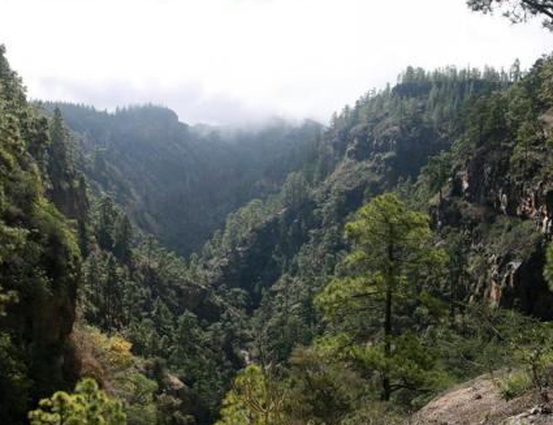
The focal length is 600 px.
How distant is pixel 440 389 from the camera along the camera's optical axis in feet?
52.0

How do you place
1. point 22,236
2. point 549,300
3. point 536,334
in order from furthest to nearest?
point 549,300 → point 22,236 → point 536,334

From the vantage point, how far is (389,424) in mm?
7626

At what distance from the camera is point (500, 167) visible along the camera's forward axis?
71.5 m

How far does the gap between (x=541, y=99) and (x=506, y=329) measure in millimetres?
61068

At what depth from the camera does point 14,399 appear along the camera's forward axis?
2217 centimetres

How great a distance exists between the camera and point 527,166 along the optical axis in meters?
63.4

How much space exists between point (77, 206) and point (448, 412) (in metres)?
65.4

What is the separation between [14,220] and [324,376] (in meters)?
18.6

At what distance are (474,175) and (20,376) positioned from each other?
220 feet

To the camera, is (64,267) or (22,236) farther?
(64,267)

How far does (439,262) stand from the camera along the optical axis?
15989mm

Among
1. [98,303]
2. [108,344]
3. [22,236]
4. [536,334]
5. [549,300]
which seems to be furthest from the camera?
[98,303]

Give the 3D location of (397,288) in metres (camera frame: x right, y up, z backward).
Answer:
(3.22, -2.02, -16.28)

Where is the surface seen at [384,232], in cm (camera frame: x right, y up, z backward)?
(286, -53, -1616)

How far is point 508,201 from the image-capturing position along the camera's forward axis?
220 feet

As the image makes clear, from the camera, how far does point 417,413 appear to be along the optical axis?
12962mm

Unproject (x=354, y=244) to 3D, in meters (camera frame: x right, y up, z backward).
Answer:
(2.19, -0.89, -17.08)

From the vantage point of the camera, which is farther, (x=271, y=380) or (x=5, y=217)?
(x=5, y=217)

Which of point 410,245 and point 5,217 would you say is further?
point 5,217

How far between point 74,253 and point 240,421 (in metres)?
13.1

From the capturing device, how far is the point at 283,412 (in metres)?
14.0

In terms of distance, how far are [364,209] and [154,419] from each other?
26.3m
